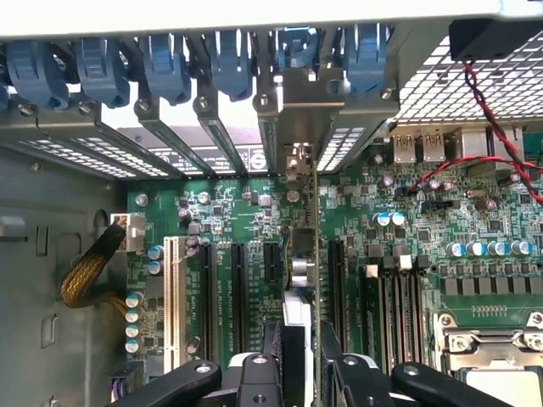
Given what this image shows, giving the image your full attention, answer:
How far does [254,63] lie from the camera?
0.352ft

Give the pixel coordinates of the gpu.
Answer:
(304, 254)

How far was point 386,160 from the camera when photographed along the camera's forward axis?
8.44 inches

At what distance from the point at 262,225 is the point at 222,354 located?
8.6 centimetres

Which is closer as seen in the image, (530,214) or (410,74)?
(410,74)

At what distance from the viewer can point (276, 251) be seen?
21.1 cm

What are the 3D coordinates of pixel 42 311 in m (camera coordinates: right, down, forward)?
(-0.105, 0.048, 0.152)

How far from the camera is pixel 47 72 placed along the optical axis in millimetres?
100

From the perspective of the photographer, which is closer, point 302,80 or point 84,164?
point 302,80

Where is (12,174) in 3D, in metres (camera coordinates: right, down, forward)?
(-0.107, -0.014, 0.137)

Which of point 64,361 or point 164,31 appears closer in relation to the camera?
point 164,31

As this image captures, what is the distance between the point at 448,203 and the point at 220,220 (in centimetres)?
14.6

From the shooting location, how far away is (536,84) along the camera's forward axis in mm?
140

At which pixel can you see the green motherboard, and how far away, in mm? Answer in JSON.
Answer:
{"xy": [475, 212], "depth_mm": 214}

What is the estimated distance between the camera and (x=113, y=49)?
0.099 metres

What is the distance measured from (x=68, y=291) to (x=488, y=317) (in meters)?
0.237

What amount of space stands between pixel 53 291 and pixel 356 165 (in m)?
0.184

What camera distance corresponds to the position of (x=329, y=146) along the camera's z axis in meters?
0.147

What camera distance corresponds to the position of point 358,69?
99mm
